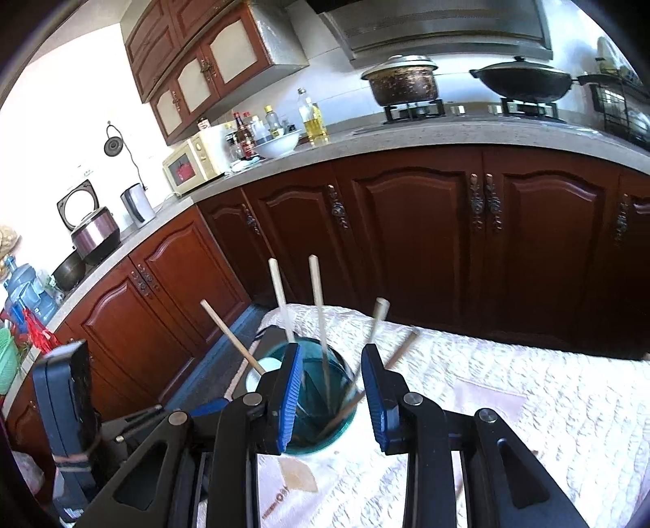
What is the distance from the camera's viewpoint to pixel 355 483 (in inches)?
9.45

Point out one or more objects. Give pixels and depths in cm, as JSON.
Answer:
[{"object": "holder", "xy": [321, 423], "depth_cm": 24.5}]

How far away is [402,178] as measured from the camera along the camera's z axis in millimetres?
569

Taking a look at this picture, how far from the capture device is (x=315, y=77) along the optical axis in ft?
2.923

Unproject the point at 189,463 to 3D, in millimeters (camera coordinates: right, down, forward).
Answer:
(-41, 52, 53)

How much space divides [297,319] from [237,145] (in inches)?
41.33

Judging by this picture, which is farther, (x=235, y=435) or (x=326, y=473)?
(x=326, y=473)

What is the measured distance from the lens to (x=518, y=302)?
601 millimetres

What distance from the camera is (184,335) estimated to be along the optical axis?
1.105 metres

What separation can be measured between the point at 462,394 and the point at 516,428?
9.3cm

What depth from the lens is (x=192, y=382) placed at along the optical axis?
45.21 inches

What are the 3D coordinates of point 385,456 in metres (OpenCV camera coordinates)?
(0.072, 0.211, 0.259)

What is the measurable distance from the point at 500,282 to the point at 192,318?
4.305ft

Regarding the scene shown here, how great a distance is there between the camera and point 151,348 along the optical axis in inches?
37.34

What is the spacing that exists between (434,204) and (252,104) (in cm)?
124.3

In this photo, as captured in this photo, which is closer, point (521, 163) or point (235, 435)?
point (235, 435)

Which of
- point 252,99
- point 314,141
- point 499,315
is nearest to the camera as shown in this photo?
point 499,315

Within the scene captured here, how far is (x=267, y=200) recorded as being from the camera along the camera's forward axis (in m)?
0.840
